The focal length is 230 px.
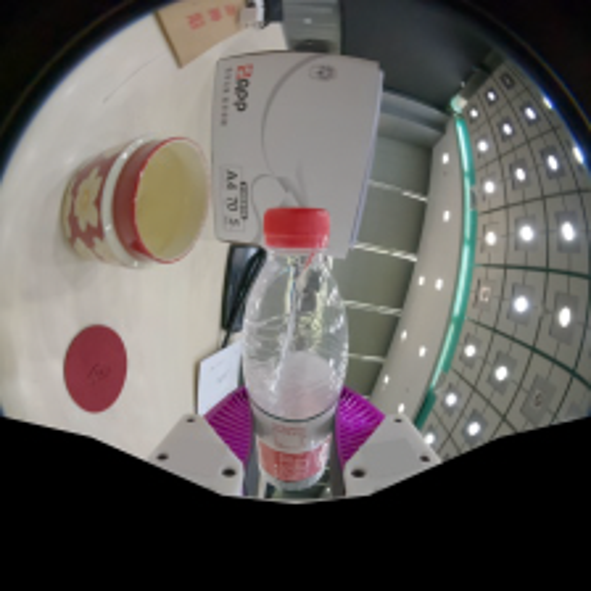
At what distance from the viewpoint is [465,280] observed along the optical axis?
2670 millimetres

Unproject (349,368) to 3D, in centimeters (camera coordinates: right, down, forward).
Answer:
(138.4, 194.2, 575.2)

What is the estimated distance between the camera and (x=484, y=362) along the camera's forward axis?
6.253 feet

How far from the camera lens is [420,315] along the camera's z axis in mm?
4034

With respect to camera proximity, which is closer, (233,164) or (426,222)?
(233,164)

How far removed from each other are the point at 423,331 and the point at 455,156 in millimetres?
3330

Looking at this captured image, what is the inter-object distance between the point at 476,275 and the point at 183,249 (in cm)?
337.6

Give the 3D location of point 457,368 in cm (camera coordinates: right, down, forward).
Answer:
(220.6, 101.3, 246.1)

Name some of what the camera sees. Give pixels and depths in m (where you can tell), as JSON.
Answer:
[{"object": "white table", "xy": [80, 278]}, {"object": "white box", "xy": [296, 133], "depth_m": 0.235}, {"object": "flat red round lid", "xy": [98, 362]}, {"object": "round container", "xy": [138, 201], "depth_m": 0.083}]

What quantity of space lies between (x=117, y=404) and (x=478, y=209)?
12.368 ft

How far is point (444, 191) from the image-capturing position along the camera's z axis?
3349 millimetres

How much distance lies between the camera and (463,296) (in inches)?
106.42

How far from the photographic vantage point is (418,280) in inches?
173.81

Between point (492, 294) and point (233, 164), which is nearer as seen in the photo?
point (233, 164)

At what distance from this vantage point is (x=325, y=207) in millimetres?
296

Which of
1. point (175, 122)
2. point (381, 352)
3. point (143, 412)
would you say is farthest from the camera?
point (381, 352)

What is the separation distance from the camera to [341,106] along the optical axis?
0.660ft

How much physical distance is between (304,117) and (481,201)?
346.9 cm
